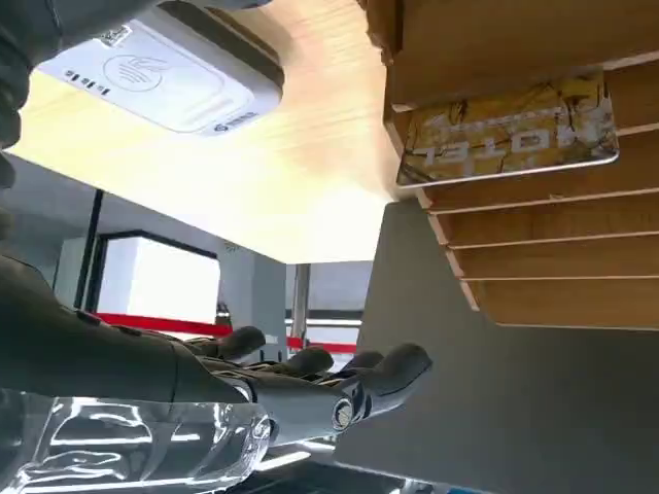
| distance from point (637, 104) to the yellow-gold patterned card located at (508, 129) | 5.0 cm |
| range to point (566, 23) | 13.0 cm |
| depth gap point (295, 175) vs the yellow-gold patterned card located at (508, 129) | 27.6 cm |
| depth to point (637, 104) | 14.0 cm |
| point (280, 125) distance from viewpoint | 31.6 cm |
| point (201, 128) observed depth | 27.5 cm |
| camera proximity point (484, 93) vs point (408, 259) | Point (484, 93) |
